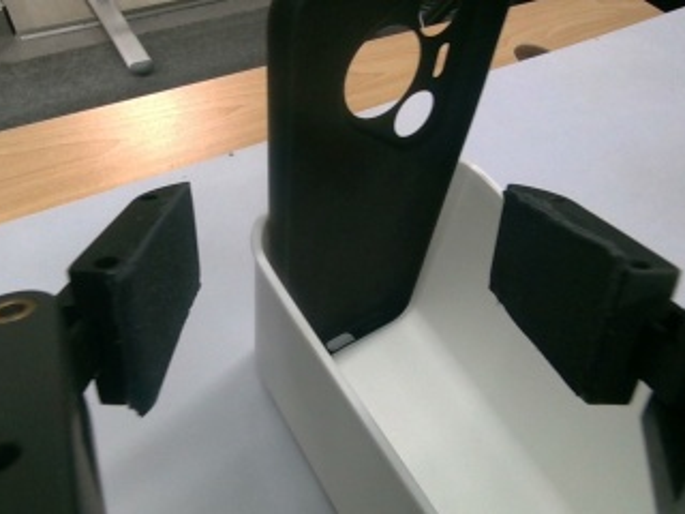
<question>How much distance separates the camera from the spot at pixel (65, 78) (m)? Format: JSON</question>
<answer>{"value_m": 1.258}</answer>
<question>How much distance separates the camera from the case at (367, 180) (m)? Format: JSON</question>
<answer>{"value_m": 0.158}</answer>
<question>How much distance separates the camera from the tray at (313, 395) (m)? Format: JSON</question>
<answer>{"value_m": 0.147}</answer>
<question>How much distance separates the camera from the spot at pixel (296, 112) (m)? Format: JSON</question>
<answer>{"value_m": 0.121}</answer>
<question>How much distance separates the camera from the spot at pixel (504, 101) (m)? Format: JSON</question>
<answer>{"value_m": 0.382}</answer>
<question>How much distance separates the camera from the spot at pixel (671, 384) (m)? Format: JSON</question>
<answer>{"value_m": 0.080}</answer>
